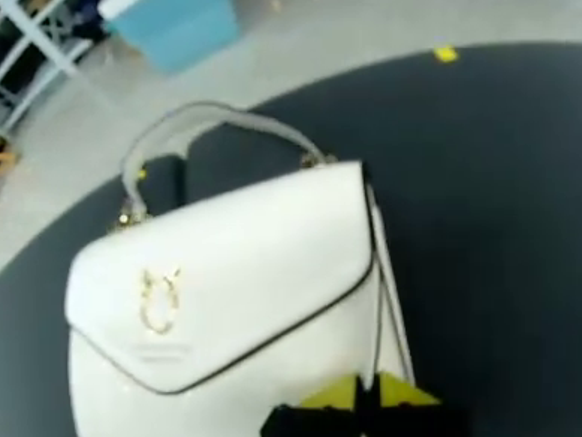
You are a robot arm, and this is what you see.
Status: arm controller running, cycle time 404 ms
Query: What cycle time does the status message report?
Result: 404 ms
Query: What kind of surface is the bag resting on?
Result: It is on a dark surface with a curved edge.
Query: If I'm looking through this camera, how far away is the surface at x=464, y=324 (centimetres)? Roughly is fine. Format: JSON
Result: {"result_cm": 15}
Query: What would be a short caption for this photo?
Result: White handbag near a robot gripper
Query: How far back from the lens is the surface at x=534, y=361 (centimetres)? Roughly is fine. Format: JSON
Result: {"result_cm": 13}
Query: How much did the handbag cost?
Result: Can't tell from the photo
Query: Estimate the camera's range to the surface at x=546, y=274. Measure in centimetres. Roughly is fine. Format: JSON
Result: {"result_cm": 14}
